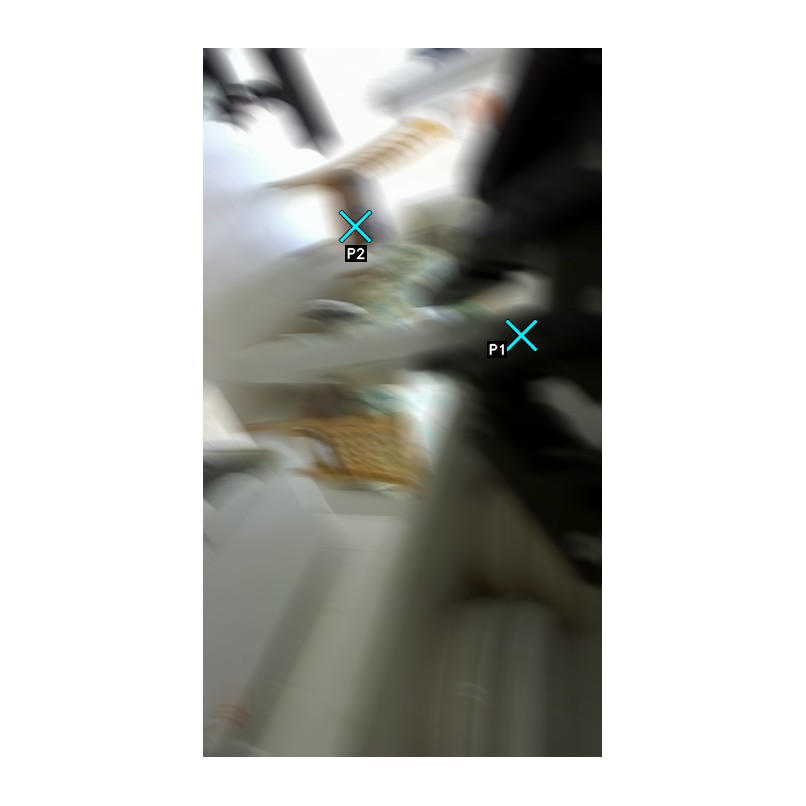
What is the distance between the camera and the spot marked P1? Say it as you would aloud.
Four inches
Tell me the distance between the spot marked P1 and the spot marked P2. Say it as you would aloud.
One hundred four inches
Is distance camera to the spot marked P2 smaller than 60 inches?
No
